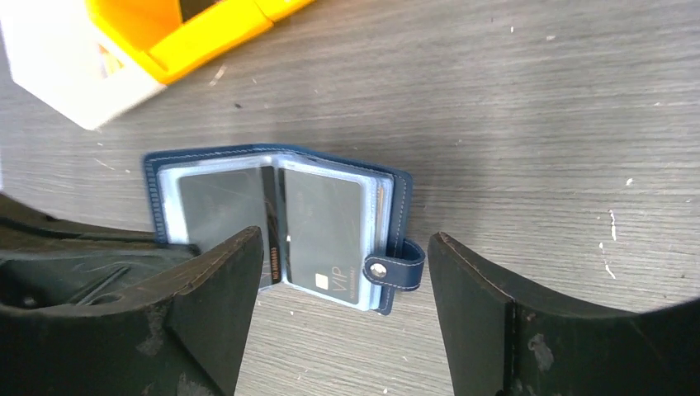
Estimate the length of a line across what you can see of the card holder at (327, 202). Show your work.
Real size ≈ 15.3 cm
Edges: (147, 190), (420, 246)
Size in the image = √((420 - 147)² + (246 - 190)²) = 279 px
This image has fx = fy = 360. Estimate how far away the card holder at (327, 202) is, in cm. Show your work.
Depth = focal length × real size / size in the image = 360 × 15.3 / 279 = 19.7 cm
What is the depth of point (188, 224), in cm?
20.0
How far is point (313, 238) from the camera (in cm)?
21.6
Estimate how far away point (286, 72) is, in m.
0.28
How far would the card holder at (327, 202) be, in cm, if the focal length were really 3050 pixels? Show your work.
Depth = focal length × real size / size in the image = 3050 × 15.3 / 279 = 167.3 cm
